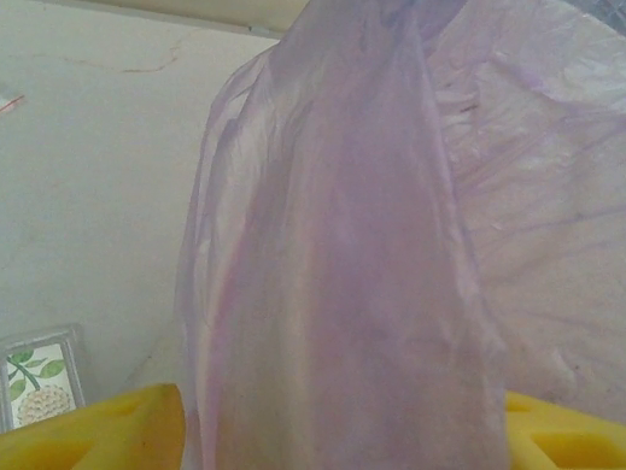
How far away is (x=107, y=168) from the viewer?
0.38m

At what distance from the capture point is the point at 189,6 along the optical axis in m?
0.50

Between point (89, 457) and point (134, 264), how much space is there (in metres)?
0.31

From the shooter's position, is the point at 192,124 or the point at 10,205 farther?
the point at 192,124

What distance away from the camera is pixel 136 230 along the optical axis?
0.37 m

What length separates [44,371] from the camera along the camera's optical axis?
0.823 ft

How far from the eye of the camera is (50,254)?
0.33 m

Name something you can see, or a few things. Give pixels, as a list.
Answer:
- small clear leaf-printed packet (30,376)

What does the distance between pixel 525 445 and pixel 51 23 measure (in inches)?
18.65

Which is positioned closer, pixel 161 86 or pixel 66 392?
pixel 66 392

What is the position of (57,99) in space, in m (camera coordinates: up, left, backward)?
(0.110, 0.207, -0.377)

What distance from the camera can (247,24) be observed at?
1.799 ft

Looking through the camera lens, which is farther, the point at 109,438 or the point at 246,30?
the point at 246,30

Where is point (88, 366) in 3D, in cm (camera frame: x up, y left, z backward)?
(-8.8, 14.9, -31.3)

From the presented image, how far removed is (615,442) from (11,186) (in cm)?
37.7

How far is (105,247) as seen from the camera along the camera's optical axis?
349 mm

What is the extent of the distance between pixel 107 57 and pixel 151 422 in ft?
1.38

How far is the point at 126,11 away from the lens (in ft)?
1.49
